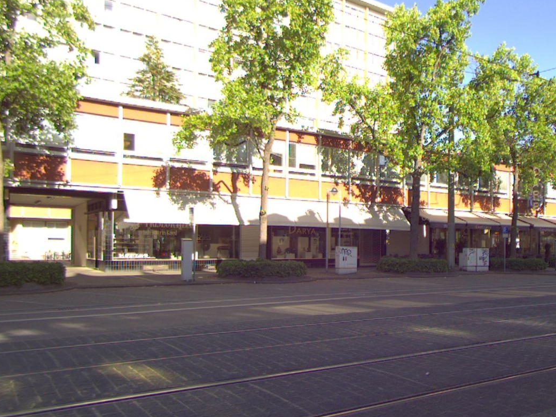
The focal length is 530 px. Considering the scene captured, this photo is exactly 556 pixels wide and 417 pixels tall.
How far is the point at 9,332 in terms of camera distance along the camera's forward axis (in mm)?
9281

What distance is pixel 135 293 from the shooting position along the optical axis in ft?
55.7

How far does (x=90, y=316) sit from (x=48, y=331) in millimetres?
2295

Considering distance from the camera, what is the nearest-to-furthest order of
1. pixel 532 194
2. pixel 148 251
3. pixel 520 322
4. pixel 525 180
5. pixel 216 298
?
pixel 520 322 < pixel 216 298 < pixel 148 251 < pixel 525 180 < pixel 532 194

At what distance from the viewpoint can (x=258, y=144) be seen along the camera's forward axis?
25142 millimetres

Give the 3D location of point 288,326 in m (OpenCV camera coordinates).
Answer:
(0.18, 1.92, 8.81)

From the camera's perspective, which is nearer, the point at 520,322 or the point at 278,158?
the point at 520,322

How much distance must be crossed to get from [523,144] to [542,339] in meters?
32.8

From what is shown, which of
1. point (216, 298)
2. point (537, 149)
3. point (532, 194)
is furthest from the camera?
point (532, 194)

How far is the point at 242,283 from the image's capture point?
2087 cm

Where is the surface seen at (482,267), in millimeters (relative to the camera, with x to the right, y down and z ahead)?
(12775, 3511, 31597)

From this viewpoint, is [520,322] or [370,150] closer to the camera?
[520,322]

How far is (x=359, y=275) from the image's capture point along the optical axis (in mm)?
24880

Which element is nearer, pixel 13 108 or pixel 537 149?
pixel 13 108

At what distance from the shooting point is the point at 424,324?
9.01 metres

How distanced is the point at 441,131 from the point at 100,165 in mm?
18495

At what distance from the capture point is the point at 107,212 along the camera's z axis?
27323mm

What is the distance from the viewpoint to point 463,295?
15.1 metres

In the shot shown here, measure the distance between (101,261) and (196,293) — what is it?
38.0ft

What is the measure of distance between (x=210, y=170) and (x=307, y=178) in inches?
235

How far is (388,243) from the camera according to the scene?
36212 millimetres

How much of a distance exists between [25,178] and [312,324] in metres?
18.9

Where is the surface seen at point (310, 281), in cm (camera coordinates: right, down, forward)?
(135, 292, 2164)
